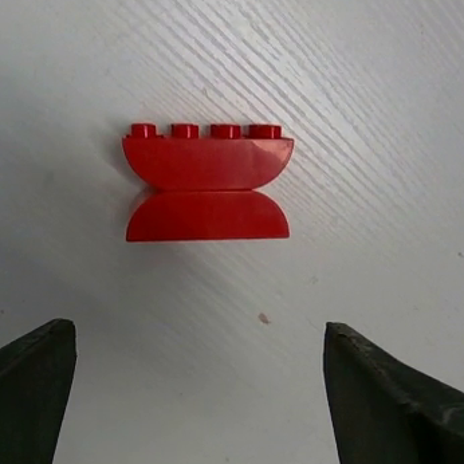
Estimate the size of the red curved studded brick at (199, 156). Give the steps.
Real size ~ 6.0 cm
Endpoints: (126, 156), (288, 158)
Size in pixels = sqrt((288 - 126)**2 + (158 - 156)**2) = 162 px
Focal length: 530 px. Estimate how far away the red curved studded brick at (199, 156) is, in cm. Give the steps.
Distance = focal length * real size / size in pixels = 530 * 6.0 / 162 = 19.6 cm
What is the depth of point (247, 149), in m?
0.19
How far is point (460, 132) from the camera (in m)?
0.24
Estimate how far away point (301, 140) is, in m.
0.23
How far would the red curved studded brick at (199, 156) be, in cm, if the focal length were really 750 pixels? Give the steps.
Distance = focal length * real size / size in pixels = 750 * 6.0 / 162 = 27.8 cm
